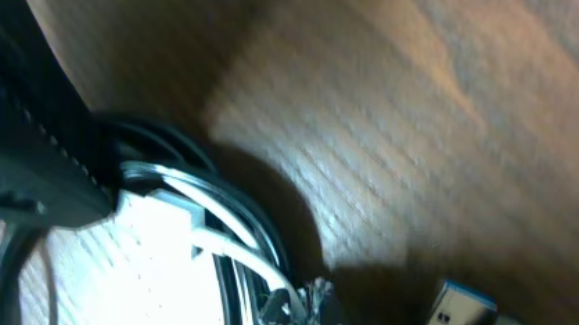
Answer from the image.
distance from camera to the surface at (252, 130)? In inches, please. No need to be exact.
4

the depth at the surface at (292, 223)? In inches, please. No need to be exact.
4

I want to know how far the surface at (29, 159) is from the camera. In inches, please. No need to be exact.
3

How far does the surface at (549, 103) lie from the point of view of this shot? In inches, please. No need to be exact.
4

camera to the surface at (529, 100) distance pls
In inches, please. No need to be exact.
4

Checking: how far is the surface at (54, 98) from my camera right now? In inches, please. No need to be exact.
4

